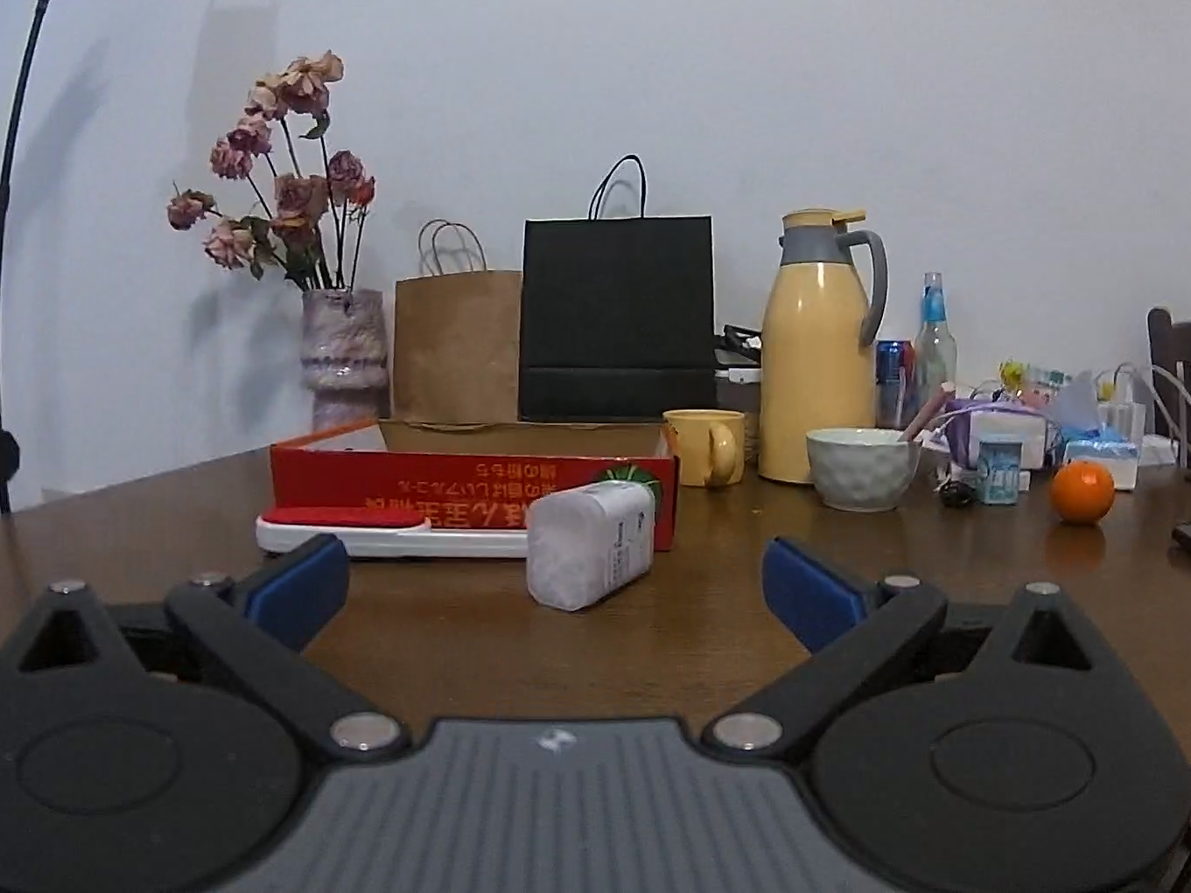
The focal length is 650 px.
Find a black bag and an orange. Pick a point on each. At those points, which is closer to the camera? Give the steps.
Black bag: pixel (618, 298), depth ~ 83.4 cm
Orange: pixel (1080, 491), depth ~ 42.5 cm
Compare the depths: 42.5 < 83.4
Closer to the camera: orange
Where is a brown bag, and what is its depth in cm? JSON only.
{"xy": [458, 322], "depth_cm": 92.1}
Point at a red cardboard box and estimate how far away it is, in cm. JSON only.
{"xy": [374, 468], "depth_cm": 48.6}
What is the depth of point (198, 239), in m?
1.058
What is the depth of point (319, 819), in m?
0.042
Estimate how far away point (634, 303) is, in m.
0.829
